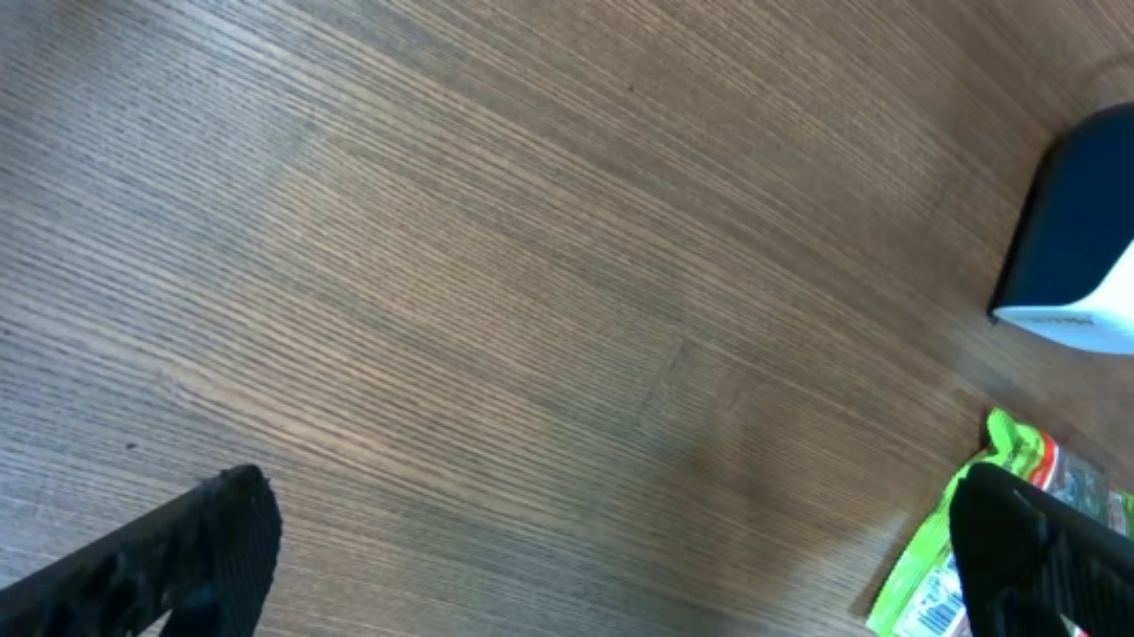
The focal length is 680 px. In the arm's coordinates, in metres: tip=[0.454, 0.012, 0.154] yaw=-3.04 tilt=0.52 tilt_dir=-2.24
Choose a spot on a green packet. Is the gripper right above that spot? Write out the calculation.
Green packet: at (921, 581)
Going straight down, the gripper lands at: (446, 314)
Offset right in the image ≈ 0.225 m
Offset up in the image ≈ -0.146 m
Image right, in the arm's axes = (cos(yaw), sin(yaw)) = (cos(-3.04), sin(-3.04)) = (-0.995, -0.101)
Image up, in the arm's axes = (-sin(yaw), cos(yaw)) = (0.101, -0.995)
Move = offset right · image right + offset up · image up = 0.225 · (-0.995, -0.101) + (-0.146) · (0.101, -0.995) = (-0.239, 0.123) m
Goal = tip + move = (0.454, 0.012) + (-0.239, 0.123) = (0.215, 0.135) m
Distance to move = √((-0.239)² + 0.123²) = 0.269 m
Lined up (within 0.02 m)? 0.269 ≥ 0.02, so no
